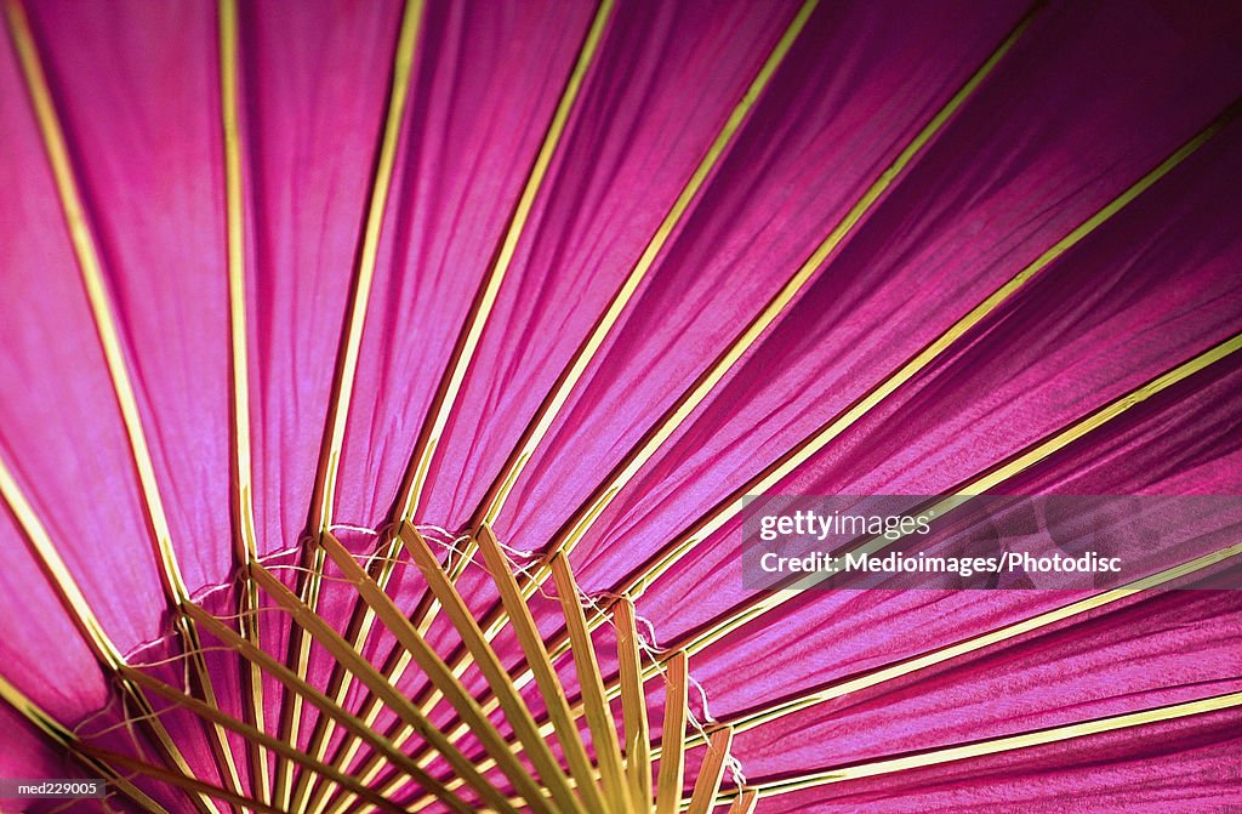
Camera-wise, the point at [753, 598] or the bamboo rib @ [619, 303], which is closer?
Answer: The bamboo rib @ [619, 303]
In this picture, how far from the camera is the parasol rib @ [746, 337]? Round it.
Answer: 45 cm
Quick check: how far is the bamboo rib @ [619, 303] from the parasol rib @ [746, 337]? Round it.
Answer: 5 cm
